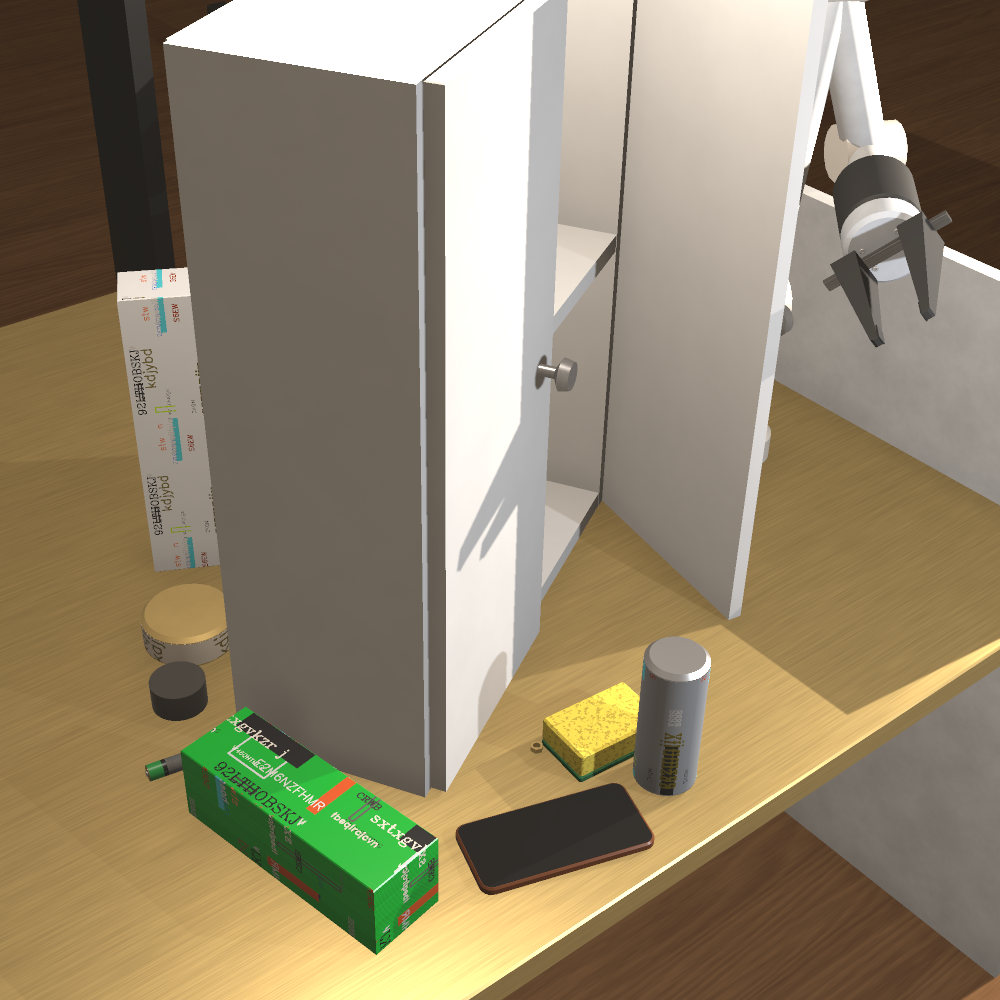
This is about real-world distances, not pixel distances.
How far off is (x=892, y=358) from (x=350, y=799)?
826 millimetres

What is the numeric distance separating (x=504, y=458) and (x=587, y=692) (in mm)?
274

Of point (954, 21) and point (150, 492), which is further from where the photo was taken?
point (954, 21)

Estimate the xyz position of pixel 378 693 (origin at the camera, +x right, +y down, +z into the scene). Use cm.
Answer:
(-9.6, 15.3, 121.1)

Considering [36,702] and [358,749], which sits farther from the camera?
[36,702]

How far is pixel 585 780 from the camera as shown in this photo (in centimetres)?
127.6

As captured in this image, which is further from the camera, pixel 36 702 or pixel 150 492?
pixel 150 492

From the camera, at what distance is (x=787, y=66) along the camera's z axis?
115.4 centimetres

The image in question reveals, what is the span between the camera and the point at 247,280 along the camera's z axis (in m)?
1.036

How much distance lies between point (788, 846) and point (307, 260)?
1.317 metres

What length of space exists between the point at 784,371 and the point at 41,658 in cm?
90.2

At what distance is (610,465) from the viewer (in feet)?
5.134

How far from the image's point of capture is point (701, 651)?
1.209m

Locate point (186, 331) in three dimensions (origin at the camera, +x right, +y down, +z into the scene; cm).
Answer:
(-27.6, -14.9, 135.1)

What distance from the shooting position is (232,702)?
1.346 meters

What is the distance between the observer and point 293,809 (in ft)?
3.773

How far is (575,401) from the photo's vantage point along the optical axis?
153.7cm
